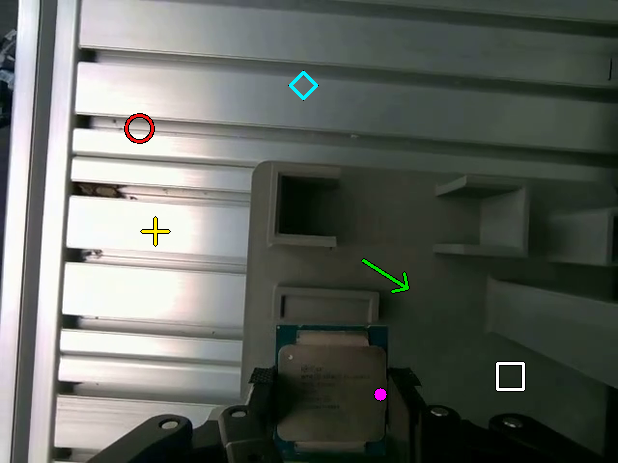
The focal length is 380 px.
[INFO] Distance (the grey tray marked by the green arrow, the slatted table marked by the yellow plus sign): 0.152 meters
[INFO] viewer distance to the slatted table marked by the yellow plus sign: 0.226 meters
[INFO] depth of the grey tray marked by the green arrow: 0.223 meters
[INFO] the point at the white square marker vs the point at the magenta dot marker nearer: The point at the magenta dot marker
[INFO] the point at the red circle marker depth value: 0.228 meters
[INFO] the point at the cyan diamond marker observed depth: 0.227 meters
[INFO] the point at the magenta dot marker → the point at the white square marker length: 0.125 meters
